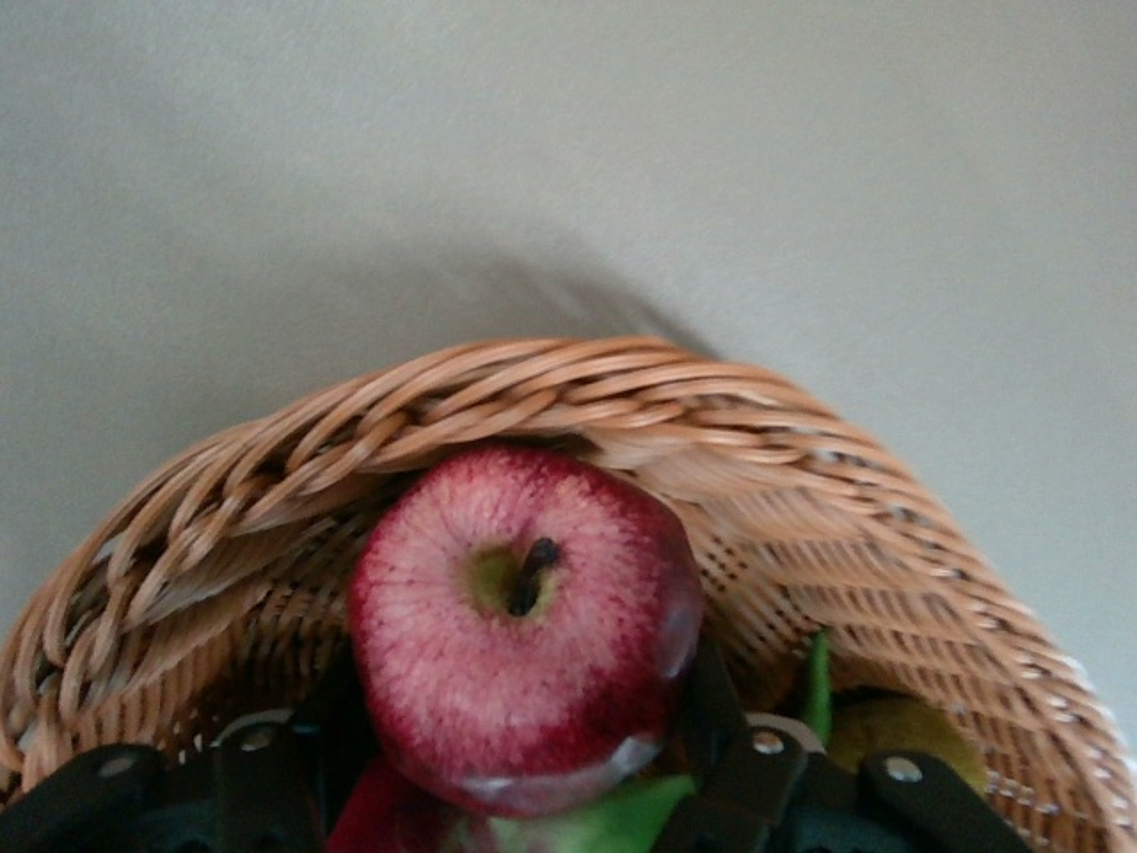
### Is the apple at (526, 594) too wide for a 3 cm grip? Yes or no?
yes

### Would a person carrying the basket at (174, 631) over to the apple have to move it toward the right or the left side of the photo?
right

